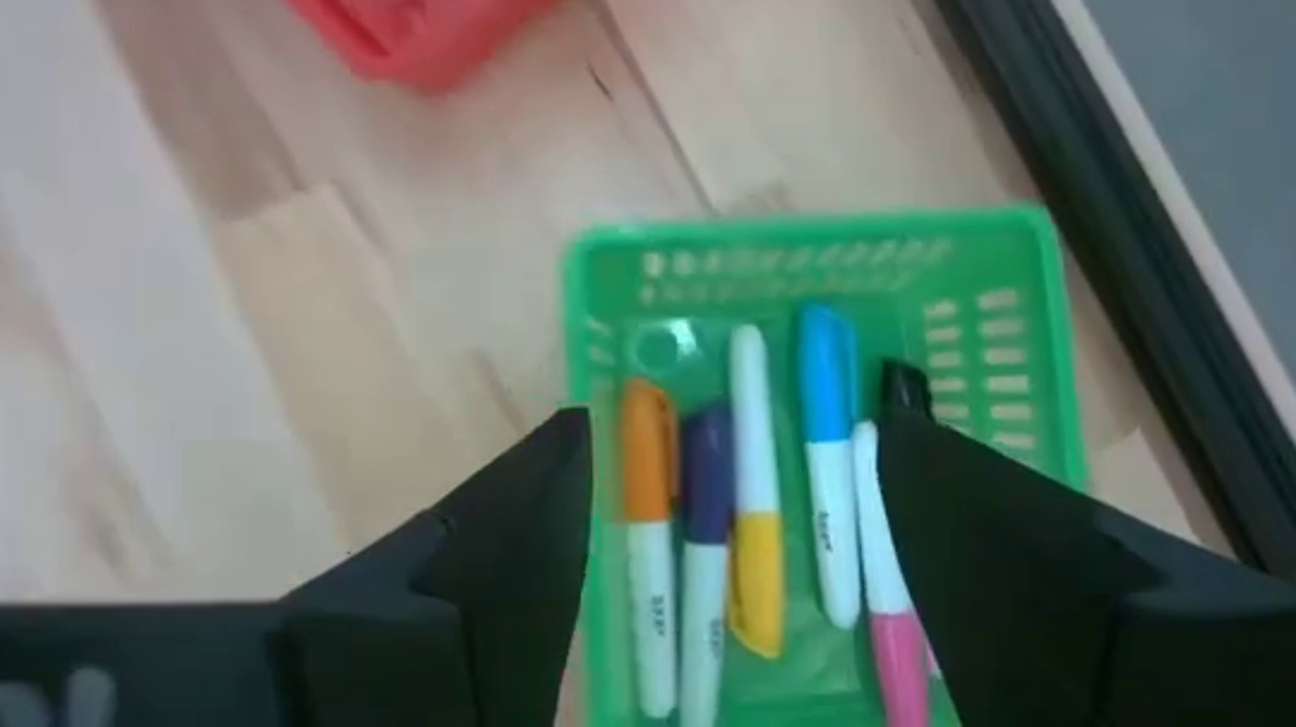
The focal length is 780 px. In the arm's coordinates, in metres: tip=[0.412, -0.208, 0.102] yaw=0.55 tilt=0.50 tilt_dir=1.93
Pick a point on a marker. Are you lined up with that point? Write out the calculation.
Marker: pixel (826, 346)
Spot straight below the gripper: (661, 415)
Offset right in the image ≈ 0.045 m
Offset up in the image ≈ 0.018 m
Image right, in the arm's axes = (cos(yaw), sin(yaw)) = (cos(0.55), sin(0.55)) = (0.853, 0.523)
Image up, in the arm's axes = (-sin(yaw), cos(yaw)) = (-0.523, 0.853)
Move = offset right * image right + offset up * image up = 0.045 * (0.853, 0.523) + 0.018 * (-0.523, 0.853) = (0.029, 0.039) m
Goal = tip + move = (0.412, -0.208) + (0.029, 0.039) = (0.441, -0.169) m
Distance to move = sqrt(0.029^2 + 0.039^2) = 0.049 m
Lined up (within 0.02 m)? 0.049 >= 0.02, so no
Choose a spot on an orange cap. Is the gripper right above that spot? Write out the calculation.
Orange cap: pixel (649, 423)
Spot straight below the gripper: (661, 415)
Offset right in the image ≈ -0.003 m
Offset up in the image ≈ -0.003 m
Image right, in the arm's axes = (cos(yaw), sin(yaw)) = (cos(0.55), sin(0.55)) = (0.853, 0.523)
Image up, in the arm's axes = (-sin(yaw), cos(yaw)) = (-0.523, 0.853)
Move = offset right * image right + offset up * image up = -0.003 * (0.853, 0.523) + (-0.003) * (-0.523, 0.853) = (-0.001, -0.004) m
Goal = tip + move = (0.412, -0.208) + (-0.001, -0.004) = (0.411, -0.212) m
Distance to move = sqrt((-0.001)^2 + (-0.004)^2) = 0.004 m
Lined up (within 0.02 m)? 0.004 < 0.02, so yes
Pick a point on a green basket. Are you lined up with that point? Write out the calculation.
Green basket: pixel (942, 281)
Spot straight below the gripper: (661, 415)
Offset right in the image ≈ 0.073 m
Offset up in the image ≈ 0.035 m
Image right, in the arm's axes = (cos(yaw), sin(yaw)) = (cos(0.55), sin(0.55)) = (0.853, 0.523)
Image up, in the arm's axes = (-sin(yaw), cos(yaw)) = (-0.523, 0.853)
Move = offset right * image right + offset up * image up = 0.073 * (0.853, 0.523) + 0.035 * (-0.523, 0.853) = (0.044, 0.068) m
Goal = tip + move = (0.412, -0.208) + (0.044, 0.068) = (0.456, -0.140) m
Distance to move = sqrt(0.044^2 + 0.068^2) = 0.081 m
Lined up (within 0.02 m)? 0.081 >= 0.02, so no
